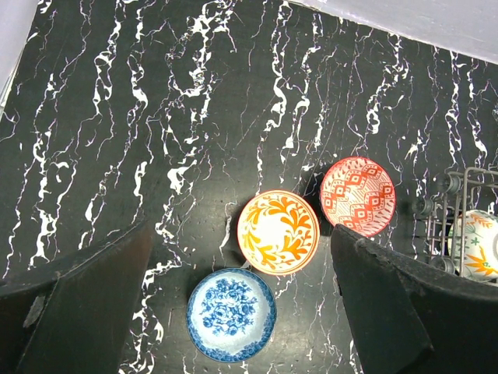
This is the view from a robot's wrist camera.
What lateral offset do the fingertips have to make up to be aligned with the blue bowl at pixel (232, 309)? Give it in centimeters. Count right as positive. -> -1.4
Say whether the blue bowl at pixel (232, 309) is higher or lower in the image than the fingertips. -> lower
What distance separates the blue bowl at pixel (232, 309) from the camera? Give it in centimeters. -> 43.5
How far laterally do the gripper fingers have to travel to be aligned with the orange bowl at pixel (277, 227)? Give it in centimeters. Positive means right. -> 5.1
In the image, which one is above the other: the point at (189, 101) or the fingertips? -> the point at (189, 101)
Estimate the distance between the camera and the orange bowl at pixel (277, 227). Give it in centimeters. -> 45.7
